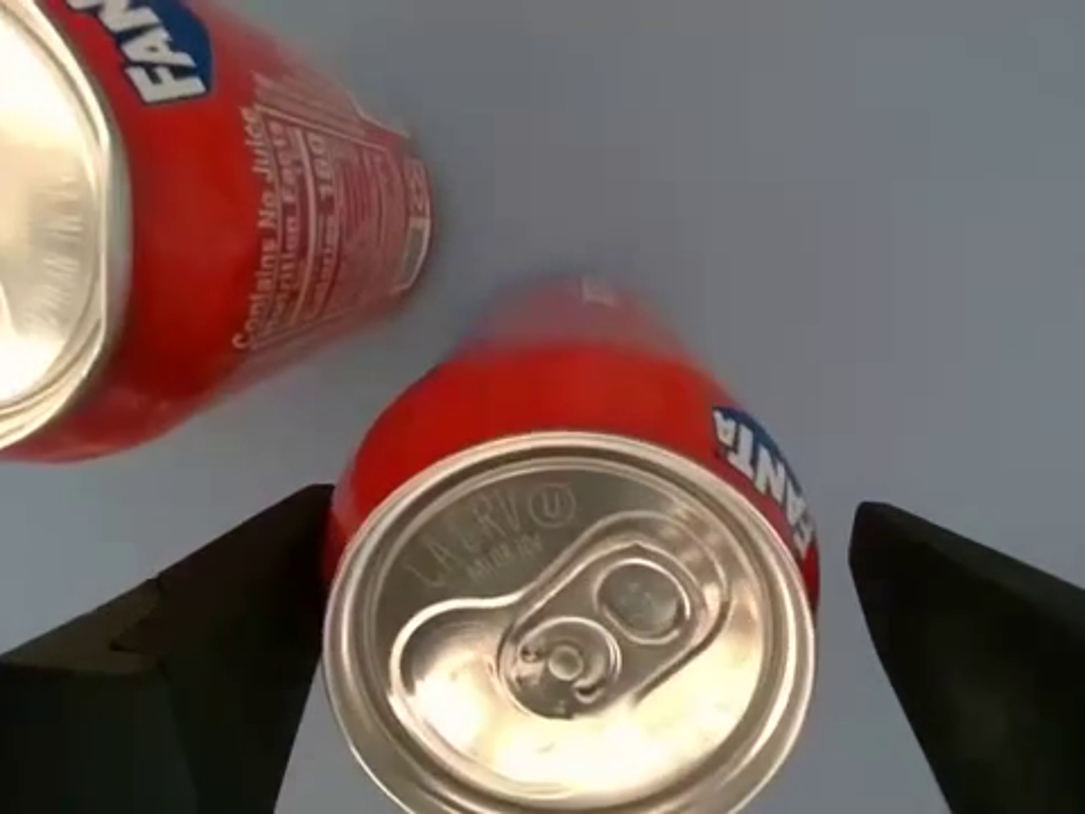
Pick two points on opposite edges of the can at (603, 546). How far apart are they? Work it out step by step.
Real size ≈ 5.2 cm
Opposite edges: (328, 546), (814, 546)
Size in pixels = 814 − 328 = 486 px
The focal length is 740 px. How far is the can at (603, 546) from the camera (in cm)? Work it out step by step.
Distance from the camera = focal length × real size ÷ size in pixels = 740 × 5.2 ÷ 486 = 7.9 cm
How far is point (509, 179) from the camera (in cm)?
16.9
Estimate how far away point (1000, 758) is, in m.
0.077
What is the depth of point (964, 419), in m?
0.176
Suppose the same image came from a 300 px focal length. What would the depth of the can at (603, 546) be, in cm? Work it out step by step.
Distance from the camera = focal length × real size ÷ size in pixels = 300 × 5.2 ÷ 486 = 3.2 cm
